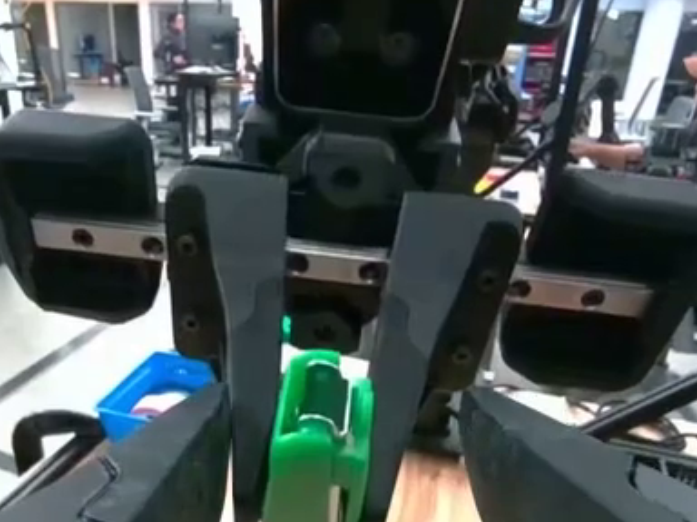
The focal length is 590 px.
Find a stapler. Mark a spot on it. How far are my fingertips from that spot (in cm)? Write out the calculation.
Where the fingertips would meet: at (349, 424), depth ≈ 11.0 cm
Stapler: at (314, 450), depth ≈ 9.4 cm
Forward = object depth − fingertip depth = 9.4 − 11.0 = -1.6 cm
Right of the fingertips ≈ -0.7 cm
Down from the fingertips ≈ 0.2 cm
Total distance = √(forward² + right² + down²) = √((-1.6)² + (-0.7)² + 0.2²) = 1.8 cm
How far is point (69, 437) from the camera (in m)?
0.753
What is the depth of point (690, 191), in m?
0.155
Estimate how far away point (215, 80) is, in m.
4.980
